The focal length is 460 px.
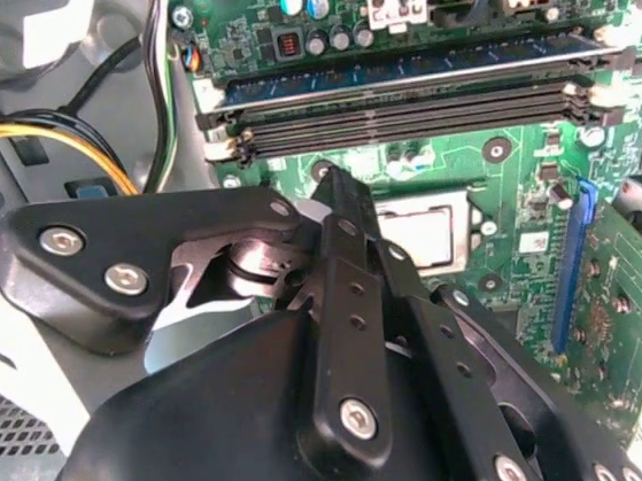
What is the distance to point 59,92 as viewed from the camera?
200mm

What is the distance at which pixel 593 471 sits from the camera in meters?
0.084

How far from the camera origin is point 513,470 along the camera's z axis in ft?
0.232

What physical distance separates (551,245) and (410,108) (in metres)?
0.103

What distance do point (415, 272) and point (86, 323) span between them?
0.283 feet

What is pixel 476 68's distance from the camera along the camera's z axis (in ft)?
0.485

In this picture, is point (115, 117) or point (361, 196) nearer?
point (361, 196)

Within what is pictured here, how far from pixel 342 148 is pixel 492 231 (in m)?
0.082

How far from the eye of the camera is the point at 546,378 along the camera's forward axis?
0.350 ft

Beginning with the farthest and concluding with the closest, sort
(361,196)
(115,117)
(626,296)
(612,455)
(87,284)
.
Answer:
1. (115,117)
2. (626,296)
3. (361,196)
4. (612,455)
5. (87,284)

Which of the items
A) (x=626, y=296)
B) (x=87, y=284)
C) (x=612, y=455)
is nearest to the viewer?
(x=87, y=284)

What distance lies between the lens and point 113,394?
6.8cm

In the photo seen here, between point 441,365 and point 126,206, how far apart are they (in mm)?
68

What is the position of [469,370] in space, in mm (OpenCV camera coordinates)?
(29, 25, 90)

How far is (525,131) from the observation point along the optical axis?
192 millimetres

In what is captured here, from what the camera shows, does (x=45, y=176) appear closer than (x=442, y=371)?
No

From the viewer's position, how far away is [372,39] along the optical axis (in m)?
0.163

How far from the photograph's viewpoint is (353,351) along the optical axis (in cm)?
7.8

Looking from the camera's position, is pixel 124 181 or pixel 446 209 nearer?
pixel 124 181

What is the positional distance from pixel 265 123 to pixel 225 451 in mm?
152

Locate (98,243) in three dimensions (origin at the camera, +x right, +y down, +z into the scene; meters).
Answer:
(-0.038, 0.001, 0.076)

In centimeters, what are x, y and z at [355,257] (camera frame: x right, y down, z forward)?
(0.9, 0.4, 11.4)

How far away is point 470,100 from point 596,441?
0.130m
